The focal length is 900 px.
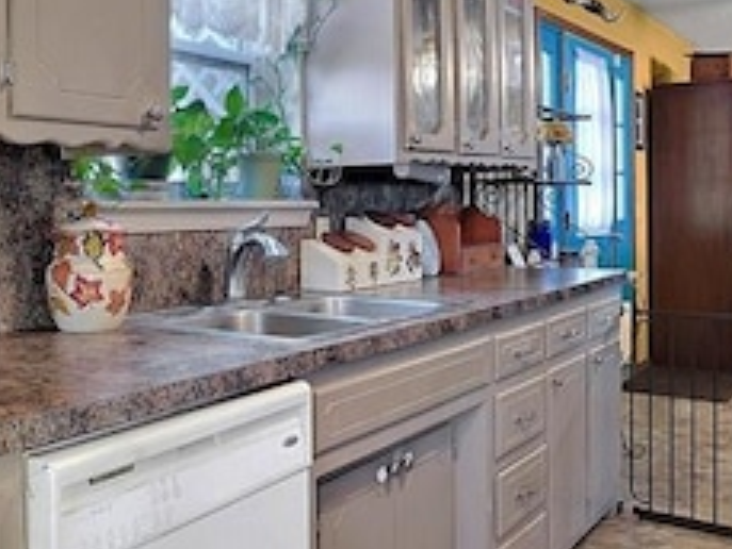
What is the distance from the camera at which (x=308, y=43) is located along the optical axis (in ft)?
9.08

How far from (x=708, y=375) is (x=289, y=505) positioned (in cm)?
498

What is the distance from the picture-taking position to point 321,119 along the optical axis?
9.12 feet

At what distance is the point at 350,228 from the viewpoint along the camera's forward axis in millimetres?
2931

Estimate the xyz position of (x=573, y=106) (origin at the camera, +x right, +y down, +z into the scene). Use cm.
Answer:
(110, -94, 515)

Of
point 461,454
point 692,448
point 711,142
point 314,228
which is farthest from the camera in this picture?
point 711,142

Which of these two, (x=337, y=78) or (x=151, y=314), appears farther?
(x=337, y=78)

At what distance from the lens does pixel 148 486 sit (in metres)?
1.27

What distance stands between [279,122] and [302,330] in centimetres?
65

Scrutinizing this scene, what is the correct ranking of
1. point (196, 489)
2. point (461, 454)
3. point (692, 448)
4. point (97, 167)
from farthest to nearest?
point (692, 448)
point (461, 454)
point (97, 167)
point (196, 489)

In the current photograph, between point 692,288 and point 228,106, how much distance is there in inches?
179

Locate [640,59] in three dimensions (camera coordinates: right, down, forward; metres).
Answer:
(1.85, -1.52, 6.54)

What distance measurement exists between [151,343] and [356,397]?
0.42m

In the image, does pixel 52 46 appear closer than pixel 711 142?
Yes

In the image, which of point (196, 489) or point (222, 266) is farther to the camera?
point (222, 266)

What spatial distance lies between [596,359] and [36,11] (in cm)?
233

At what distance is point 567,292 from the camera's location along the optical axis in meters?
2.94

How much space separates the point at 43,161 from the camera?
1.85m

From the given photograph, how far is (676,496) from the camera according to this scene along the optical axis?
12.7 ft

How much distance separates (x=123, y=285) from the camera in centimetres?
183

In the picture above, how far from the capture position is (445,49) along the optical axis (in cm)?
301

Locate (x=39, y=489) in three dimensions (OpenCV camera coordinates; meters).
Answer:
(-0.41, 0.27, 1.12)

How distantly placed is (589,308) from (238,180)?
4.29 feet
